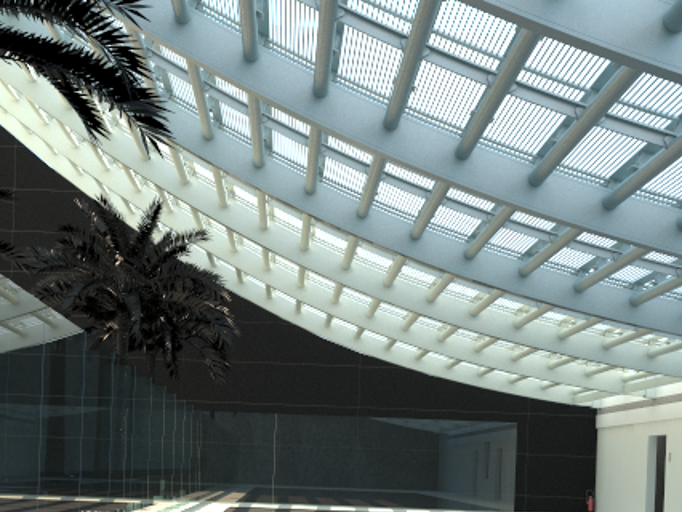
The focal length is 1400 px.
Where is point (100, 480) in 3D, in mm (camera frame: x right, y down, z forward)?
(-3203, 2974, 18250)

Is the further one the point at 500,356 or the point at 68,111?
the point at 500,356

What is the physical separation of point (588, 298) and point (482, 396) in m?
18.8

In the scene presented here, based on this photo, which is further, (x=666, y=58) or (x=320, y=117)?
(x=320, y=117)

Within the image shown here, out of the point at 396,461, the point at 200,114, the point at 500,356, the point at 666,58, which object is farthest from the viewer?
the point at 396,461

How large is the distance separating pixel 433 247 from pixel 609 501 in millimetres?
18975

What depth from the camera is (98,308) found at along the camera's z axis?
30.9 meters

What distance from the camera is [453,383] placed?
42.1 m

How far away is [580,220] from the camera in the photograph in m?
17.6

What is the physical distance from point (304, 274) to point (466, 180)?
16097 millimetres

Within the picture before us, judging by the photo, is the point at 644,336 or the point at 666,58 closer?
the point at 666,58

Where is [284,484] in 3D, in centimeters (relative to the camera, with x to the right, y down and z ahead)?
(-165, 662, 4011)

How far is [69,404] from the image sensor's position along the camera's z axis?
51.0 ft

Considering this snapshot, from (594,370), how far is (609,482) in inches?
273

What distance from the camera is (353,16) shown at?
48.5 ft

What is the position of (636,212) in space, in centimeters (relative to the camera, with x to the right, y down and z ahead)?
(363, -51, 1761)

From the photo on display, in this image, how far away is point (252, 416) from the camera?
40.4 metres

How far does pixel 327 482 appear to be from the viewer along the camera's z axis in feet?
132

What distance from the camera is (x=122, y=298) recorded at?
2995 centimetres

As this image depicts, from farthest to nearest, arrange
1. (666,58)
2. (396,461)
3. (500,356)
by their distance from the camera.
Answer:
1. (396,461)
2. (500,356)
3. (666,58)

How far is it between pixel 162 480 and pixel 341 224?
750 centimetres

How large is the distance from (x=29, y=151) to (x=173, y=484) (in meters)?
15.4

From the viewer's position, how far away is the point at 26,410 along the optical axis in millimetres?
12942
